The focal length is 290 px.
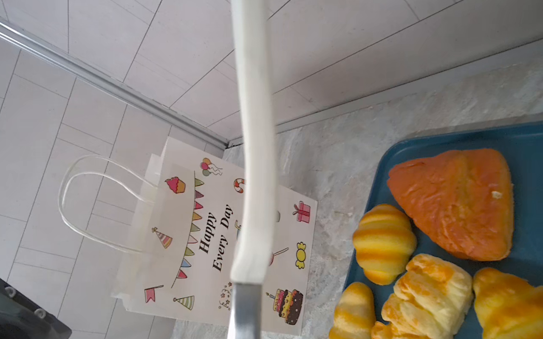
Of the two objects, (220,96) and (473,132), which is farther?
(220,96)

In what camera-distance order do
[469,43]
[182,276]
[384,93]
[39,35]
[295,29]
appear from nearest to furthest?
[182,276], [469,43], [295,29], [384,93], [39,35]

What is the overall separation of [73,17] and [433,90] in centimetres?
63.5

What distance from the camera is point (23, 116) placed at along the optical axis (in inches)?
25.64

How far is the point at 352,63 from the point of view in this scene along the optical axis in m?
0.49

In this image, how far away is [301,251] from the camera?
1.518 ft

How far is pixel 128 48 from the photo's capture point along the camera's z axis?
1.976 ft

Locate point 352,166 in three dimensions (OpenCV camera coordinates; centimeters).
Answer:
(12.5, 0.2, 48.4)

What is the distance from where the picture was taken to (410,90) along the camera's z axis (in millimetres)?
461

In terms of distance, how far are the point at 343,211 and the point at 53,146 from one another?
2.341ft

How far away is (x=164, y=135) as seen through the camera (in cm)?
84.9

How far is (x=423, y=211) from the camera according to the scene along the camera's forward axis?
32.2 centimetres

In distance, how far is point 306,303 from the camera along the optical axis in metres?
0.44

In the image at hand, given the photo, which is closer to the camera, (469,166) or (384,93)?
(469,166)

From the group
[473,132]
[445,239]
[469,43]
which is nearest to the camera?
[445,239]

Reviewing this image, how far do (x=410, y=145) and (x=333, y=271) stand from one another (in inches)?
7.62

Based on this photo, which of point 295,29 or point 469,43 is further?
point 295,29

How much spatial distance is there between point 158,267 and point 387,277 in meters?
0.27

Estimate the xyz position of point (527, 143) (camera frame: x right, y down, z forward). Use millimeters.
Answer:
(246, -19, 320)

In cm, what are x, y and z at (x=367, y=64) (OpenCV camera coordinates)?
(13.8, -14.1, 47.9)

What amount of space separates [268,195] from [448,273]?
27.9 centimetres

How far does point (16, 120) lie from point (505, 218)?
915 millimetres

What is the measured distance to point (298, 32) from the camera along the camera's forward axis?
45.6 centimetres
